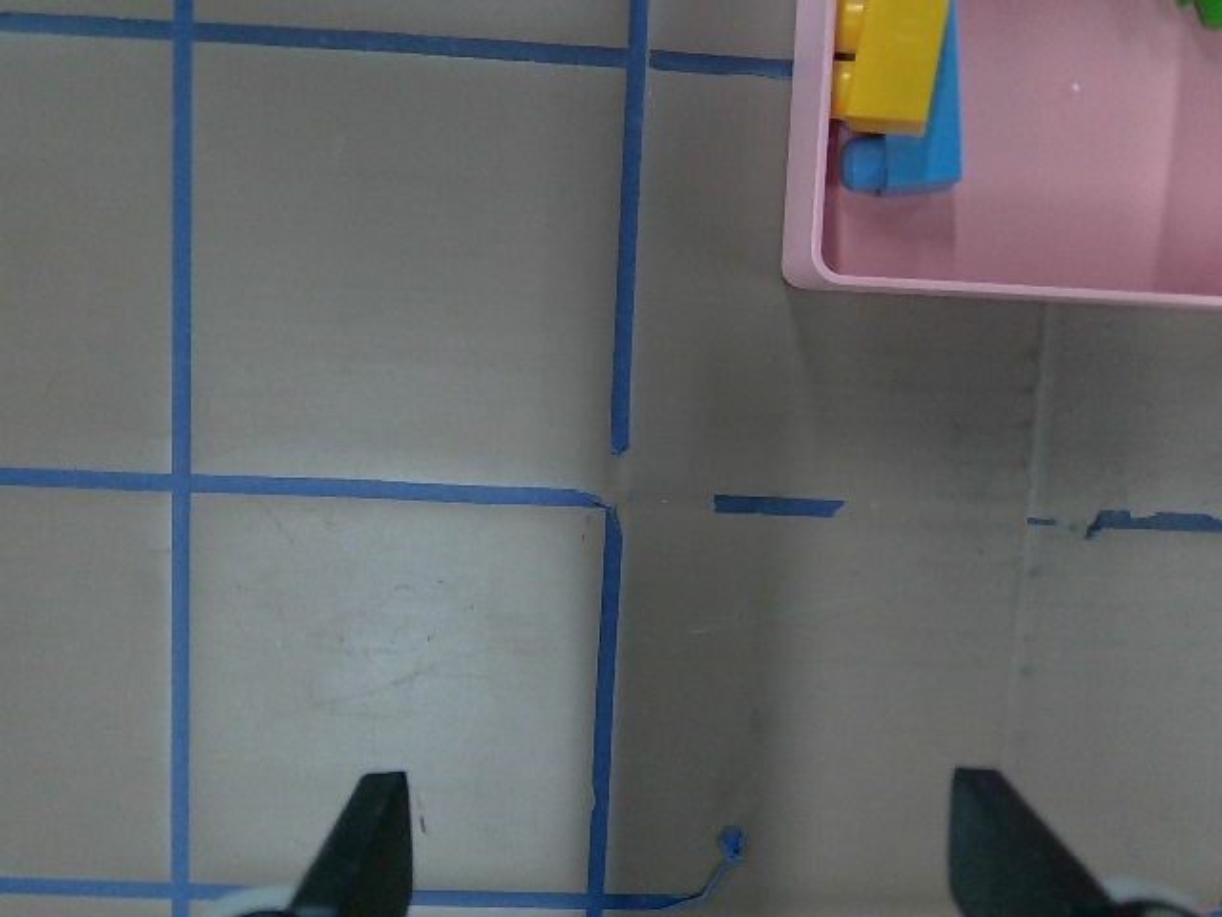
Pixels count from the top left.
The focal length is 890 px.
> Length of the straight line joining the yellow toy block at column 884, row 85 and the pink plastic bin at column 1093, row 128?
Best guess: 0.149 m.
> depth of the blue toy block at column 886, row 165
0.461 m, roughly.
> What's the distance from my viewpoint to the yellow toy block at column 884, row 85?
About 0.427 m from the camera.
